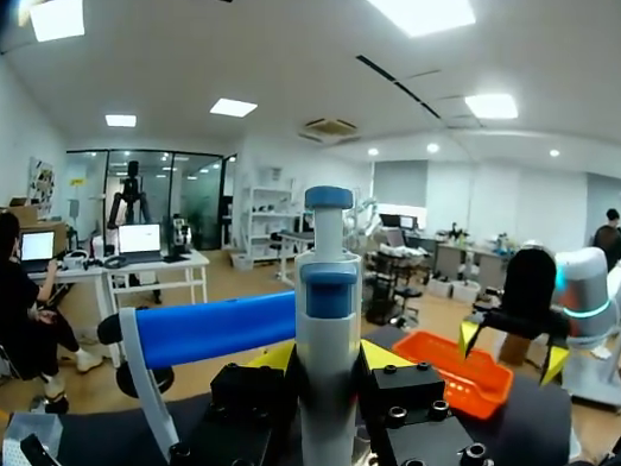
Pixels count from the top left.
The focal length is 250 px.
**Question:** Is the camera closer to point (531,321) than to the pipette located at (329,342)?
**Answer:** No

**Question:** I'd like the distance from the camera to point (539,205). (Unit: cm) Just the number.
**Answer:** 323.8

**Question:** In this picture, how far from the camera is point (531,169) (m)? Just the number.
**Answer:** 3.324

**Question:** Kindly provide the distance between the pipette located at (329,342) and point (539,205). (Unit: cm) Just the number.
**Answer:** 532.7

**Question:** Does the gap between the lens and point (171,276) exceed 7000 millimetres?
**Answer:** No

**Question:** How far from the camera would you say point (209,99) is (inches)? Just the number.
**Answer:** 117.2

